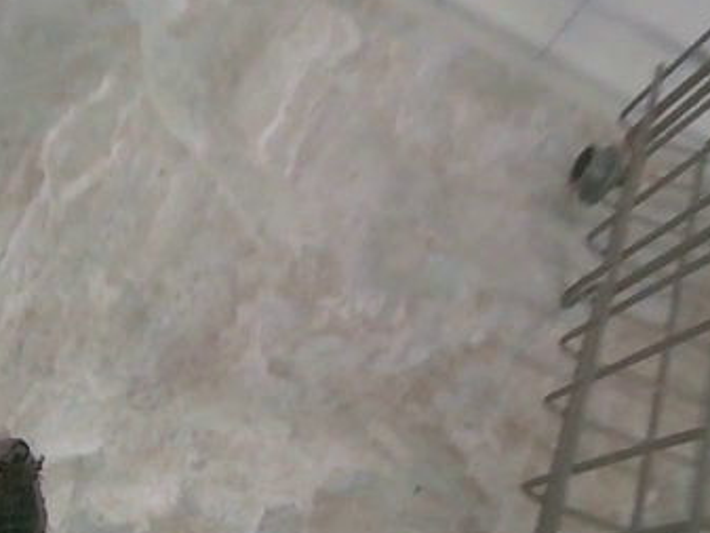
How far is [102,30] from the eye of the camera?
408 millimetres

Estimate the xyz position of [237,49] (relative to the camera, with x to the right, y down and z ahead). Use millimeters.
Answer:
(-61, -113, 429)

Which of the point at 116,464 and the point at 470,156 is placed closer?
the point at 116,464

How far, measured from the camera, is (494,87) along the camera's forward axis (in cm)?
47.4

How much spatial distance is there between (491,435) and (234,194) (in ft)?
0.54

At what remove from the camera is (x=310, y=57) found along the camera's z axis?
0.44 meters

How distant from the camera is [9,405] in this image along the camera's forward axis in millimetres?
334

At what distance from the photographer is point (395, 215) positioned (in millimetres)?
419

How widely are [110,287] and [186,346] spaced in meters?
0.04

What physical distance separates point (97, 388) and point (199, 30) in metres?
0.19

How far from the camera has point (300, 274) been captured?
39.2cm

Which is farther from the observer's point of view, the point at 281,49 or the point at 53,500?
the point at 281,49

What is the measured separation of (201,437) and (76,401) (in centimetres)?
5.1

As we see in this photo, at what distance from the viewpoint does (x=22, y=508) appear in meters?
0.10

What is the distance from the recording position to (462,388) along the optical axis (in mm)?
395

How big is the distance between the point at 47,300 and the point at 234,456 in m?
0.10

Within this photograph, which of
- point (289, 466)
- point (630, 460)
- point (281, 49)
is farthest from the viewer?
point (281, 49)

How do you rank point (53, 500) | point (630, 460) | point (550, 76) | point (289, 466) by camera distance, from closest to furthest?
1. point (53, 500)
2. point (289, 466)
3. point (630, 460)
4. point (550, 76)

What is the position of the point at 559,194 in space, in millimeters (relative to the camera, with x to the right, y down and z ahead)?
(116, -40, 457)

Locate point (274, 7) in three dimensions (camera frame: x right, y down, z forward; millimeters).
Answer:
(-43, -142, 447)

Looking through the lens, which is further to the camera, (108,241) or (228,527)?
(108,241)

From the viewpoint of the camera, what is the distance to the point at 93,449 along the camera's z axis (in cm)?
33.7

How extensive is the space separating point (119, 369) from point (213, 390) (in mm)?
39
